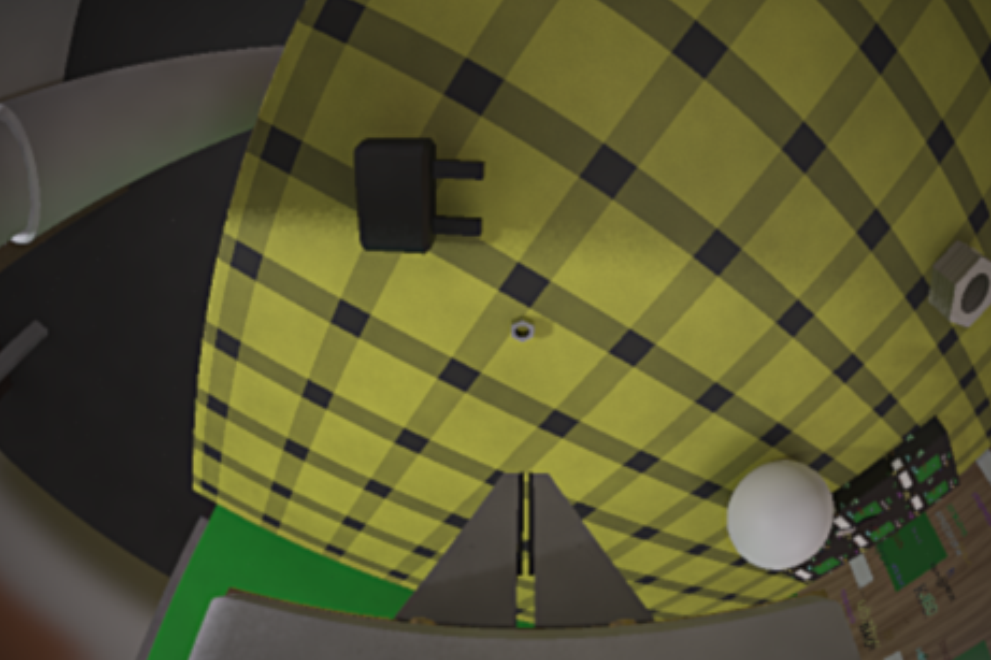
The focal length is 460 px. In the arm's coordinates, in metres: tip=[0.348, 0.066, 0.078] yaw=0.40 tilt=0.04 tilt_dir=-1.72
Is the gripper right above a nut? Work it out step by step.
Nut: at (523, 334)
Going straight down, the gripper lands at: (532, 299)
Offset right in the image ≈ -0.004 m
Offset up in the image ≈ -0.017 m
Image right, in the arm's axes = (cos(yaw), sin(yaw)) = (cos(0.40), sin(0.40)) = (0.921, 0.389)
Image up, in the arm's axes = (-sin(yaw), cos(yaw)) = (-0.389, 0.921)
Move = offset right × image right + offset up × image up = -0.004 × (0.921, 0.389) + (-0.017) × (-0.389, 0.921) = (0.003, -0.017) m
Goal = tip + move = (0.348, 0.066) + (0.003, -0.017) = (0.351, 0.049) m
Length of the move = √(0.003² + (-0.017)²) = 0.017 m
Lined up (within 0.02 m)? 0.017 < 0.02, so yes
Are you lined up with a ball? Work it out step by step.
Ball: at (781, 514)
Going straight down, the gripper lands at: (532, 299)
Offset right in the image ≈ 0.134 m
Offset up in the image ≈ -0.101 m
Image right, in the arm's axes = (cos(yaw), sin(yaw)) = (cos(0.40), sin(0.40)) = (0.921, 0.389)
Image up, in the arm's axes = (-sin(yaw), cos(yaw)) = (-0.389, 0.921)
Move = offset right × image right + offset up × image up = 0.134 × (0.921, 0.389) + (-0.101) × (-0.389, 0.921) = (0.163, -0.041) m
Goal = tip + move = (0.348, 0.066) + (0.163, -0.041) = (0.511, 0.025) m
Length of the move = √(0.163² + (-0.041)²) = 0.168 m
Lined up (within 0.02 m)? 0.168 ≥ 0.02, so no
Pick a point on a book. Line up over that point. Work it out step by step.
Book: at (886, 497)
Going straight down, the gripper lands at: (532, 299)
Offset right in the image ≈ 0.269 m
Offset up in the image ≈ -0.156 m
Image right, in the arm's axes = (cos(yaw), sin(yaw)) = (cos(0.40), sin(0.40)) = (0.921, 0.389)
Image up, in the arm's axes = (-sin(yaw), cos(yaw)) = (-0.389, 0.921)
Move = offset right × image right + offset up × image up = 0.269 × (0.921, 0.389) + (-0.156) × (-0.389, 0.921) = (0.308, -0.039) m
Goal = tip + move = (0.348, 0.066) + (0.308, -0.039) = (0.656, 0.027) m
Length of the move = √(0.308² + (-0.039)²) = 0.310 m
Lined up before the move (within 0.02 m)? 0.310 ≥ 0.02, so no
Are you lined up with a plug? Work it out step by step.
Plug: at (407, 194)
Going straight down, the gripper lands at: (532, 299)
Offset right in the image ≈ -0.043 m
Offset up in the image ≈ 0.052 m
Image right, in the arm's axes = (cos(yaw), sin(yaw)) = (cos(0.40), sin(0.40)) = (0.921, 0.389)
Image up, in the arm's axes = (-sin(yaw), cos(yaw)) = (-0.389, 0.921)
Move = offset right × image right + offset up × image up = -0.043 × (0.921, 0.389) + 0.052 × (-0.389, 0.921) = (-0.060, 0.031) m
Goal = tip + move = (0.348, 0.066) + (-0.060, 0.031) = (0.288, 0.097) m
Length of the move = √((-0.060)² + 0.031²) = 0.068 m
Lined up (within 0.02 m)? 0.068 ≥ 0.02, so no
